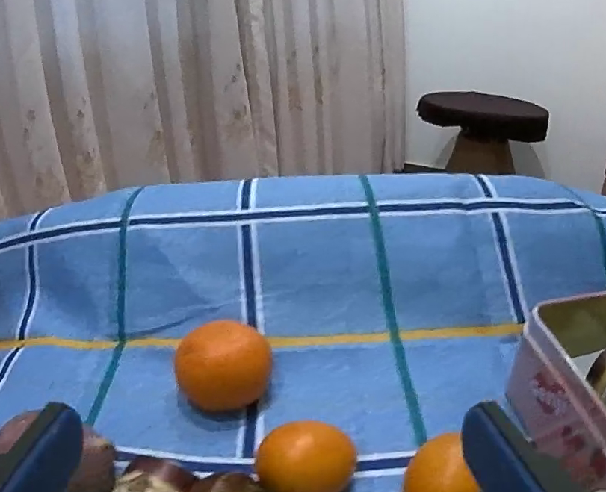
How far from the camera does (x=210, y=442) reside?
0.621 ft

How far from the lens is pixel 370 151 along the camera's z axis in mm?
2171

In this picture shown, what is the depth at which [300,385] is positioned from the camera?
8.70 inches

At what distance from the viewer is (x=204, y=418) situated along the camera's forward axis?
20.1 centimetres

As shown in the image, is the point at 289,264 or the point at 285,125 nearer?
the point at 289,264

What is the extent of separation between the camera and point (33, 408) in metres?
0.200

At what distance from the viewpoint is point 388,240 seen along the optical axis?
0.876 ft

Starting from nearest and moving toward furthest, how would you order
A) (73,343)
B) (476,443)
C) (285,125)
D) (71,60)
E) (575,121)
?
(476,443)
(73,343)
(71,60)
(285,125)
(575,121)

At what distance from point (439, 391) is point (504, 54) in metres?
2.391

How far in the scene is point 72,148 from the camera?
91.4 cm

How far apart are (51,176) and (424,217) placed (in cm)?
82.4

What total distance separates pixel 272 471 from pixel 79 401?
0.388ft

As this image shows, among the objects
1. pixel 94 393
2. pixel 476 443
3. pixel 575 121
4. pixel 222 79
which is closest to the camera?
pixel 476 443

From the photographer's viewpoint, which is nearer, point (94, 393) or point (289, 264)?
point (94, 393)

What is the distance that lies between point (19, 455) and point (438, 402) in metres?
0.184

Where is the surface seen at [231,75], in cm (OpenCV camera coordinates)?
(-19.3, -47.7, 120.3)

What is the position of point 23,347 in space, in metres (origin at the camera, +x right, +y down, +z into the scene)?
(-0.175, 0.062, 0.244)

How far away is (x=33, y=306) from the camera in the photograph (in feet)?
0.875

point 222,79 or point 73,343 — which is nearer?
point 73,343

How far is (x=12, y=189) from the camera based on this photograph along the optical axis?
80.0 cm

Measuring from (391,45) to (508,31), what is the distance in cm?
64.3

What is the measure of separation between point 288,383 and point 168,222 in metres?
0.126

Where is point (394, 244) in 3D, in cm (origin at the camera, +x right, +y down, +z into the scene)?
(5.4, -0.1, 26.5)
